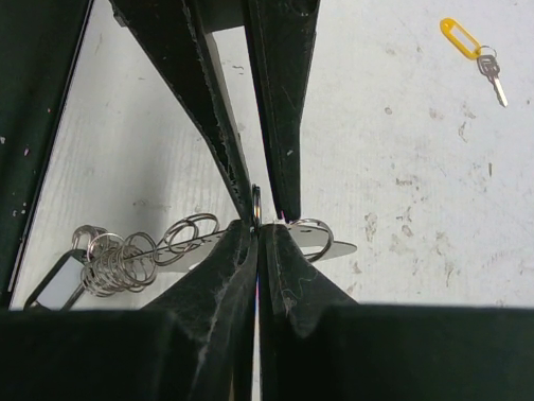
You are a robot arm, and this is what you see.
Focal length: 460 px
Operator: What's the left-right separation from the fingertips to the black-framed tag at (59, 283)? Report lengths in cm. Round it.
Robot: Left by 12 cm.
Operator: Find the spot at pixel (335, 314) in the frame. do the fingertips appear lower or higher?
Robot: Higher.
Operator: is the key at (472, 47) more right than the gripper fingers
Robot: Yes.
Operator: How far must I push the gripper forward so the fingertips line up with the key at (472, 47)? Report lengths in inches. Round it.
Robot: Around 12 in.
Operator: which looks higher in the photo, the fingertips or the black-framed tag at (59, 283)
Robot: The fingertips.
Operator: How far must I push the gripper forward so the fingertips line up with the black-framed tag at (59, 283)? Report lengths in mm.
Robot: Around 41 mm.
